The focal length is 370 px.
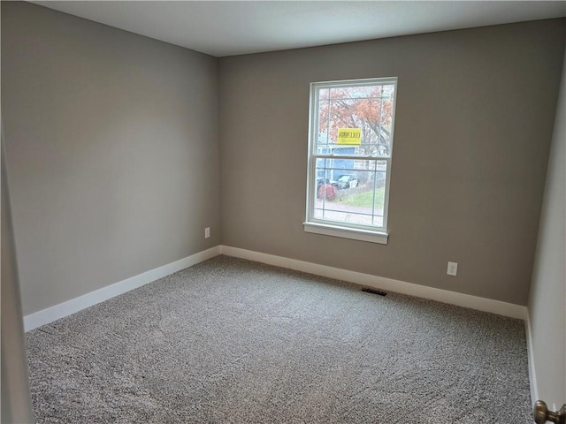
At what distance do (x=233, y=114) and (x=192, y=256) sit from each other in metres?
1.67

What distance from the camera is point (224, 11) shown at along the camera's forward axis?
2.59 meters

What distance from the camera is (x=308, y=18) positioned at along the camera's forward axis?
271cm

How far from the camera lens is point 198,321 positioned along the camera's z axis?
2848mm

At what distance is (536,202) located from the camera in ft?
9.14

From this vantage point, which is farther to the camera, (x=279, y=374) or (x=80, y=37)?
(x=80, y=37)

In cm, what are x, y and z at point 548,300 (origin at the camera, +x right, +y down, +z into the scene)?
(137, 46, 189)

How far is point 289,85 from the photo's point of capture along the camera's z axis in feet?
12.2

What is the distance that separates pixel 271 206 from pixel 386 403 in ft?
8.06

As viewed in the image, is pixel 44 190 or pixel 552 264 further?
pixel 44 190

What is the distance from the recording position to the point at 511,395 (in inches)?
81.6

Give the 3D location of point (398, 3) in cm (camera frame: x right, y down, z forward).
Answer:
(76, -137, 241)

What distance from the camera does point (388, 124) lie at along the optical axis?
3.36m

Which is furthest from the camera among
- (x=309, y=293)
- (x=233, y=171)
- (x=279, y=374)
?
(x=233, y=171)

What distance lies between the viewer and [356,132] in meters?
3.53

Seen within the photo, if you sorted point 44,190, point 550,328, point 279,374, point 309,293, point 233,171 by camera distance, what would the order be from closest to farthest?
point 550,328 → point 279,374 → point 44,190 → point 309,293 → point 233,171

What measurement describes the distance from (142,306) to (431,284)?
2.54 meters

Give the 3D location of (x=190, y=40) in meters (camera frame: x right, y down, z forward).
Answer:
(-0.85, -1.58, 3.36)

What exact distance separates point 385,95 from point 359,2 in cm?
109

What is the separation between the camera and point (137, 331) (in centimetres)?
269

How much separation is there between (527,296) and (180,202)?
3.27 m

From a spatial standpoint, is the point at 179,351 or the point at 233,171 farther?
the point at 233,171

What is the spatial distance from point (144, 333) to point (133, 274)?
0.94 m
